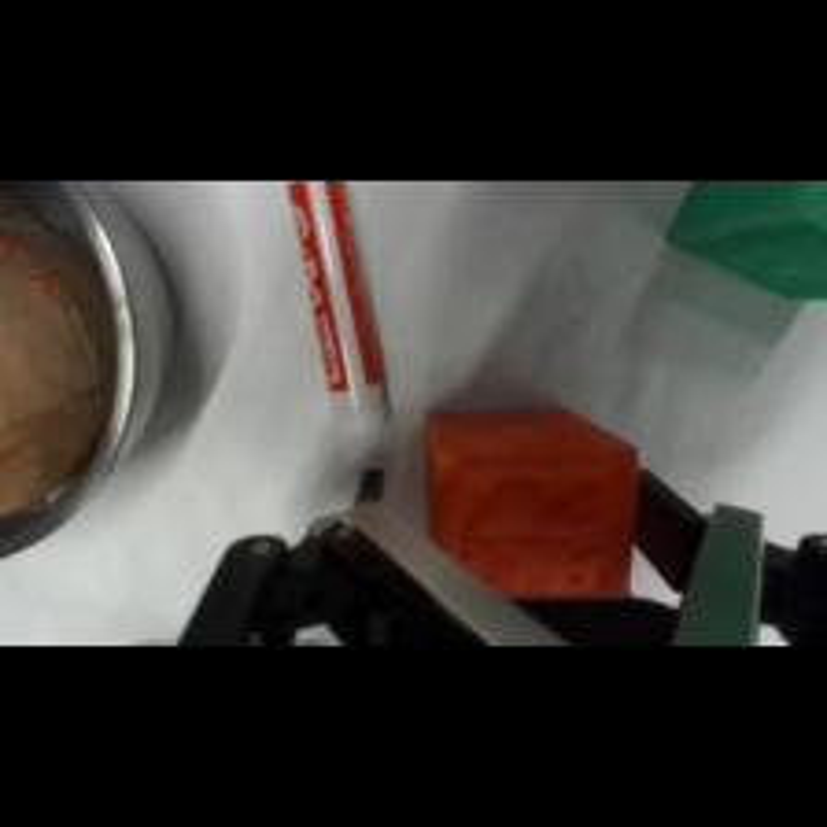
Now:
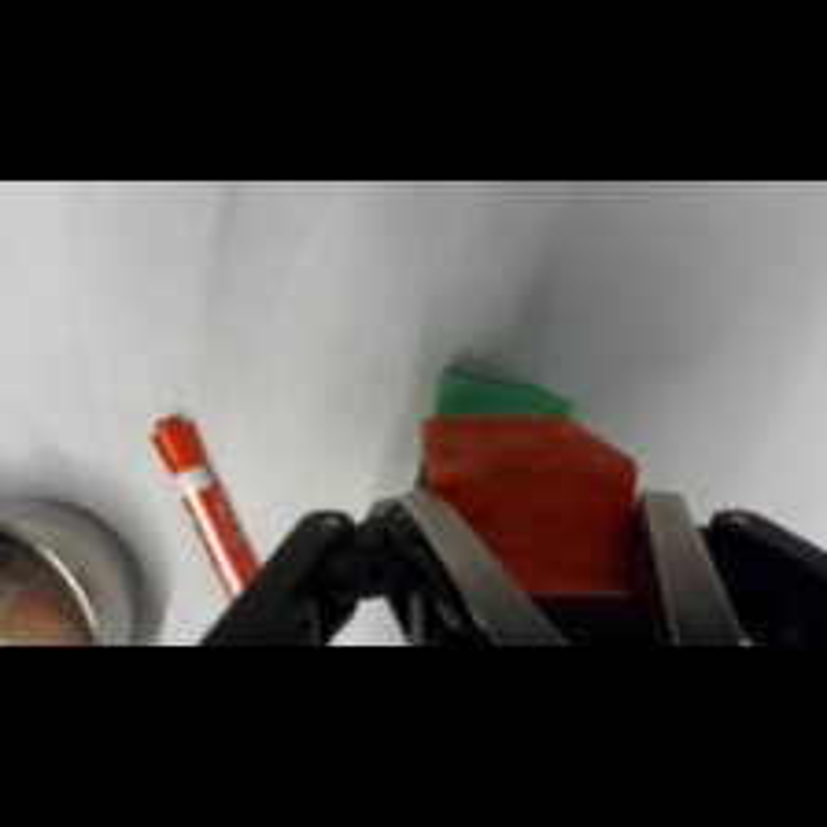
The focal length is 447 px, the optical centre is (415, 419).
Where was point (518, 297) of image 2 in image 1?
out of view
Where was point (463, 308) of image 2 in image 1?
out of view
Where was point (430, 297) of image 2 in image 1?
out of view
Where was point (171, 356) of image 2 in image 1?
out of view
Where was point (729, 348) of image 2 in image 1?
out of view
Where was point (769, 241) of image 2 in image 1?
out of view
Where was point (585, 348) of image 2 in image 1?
out of view
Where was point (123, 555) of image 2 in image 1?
[162, 278]
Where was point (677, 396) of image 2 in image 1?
out of view
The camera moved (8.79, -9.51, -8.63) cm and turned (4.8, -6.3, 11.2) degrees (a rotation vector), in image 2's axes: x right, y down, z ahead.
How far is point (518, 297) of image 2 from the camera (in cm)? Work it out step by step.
Match in image 1: out of view, so can't triangulate
Depth ≈ 22.6 cm
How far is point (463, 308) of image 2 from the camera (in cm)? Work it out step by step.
Match in image 1: out of view, so can't triangulate
Depth ≈ 22.8 cm
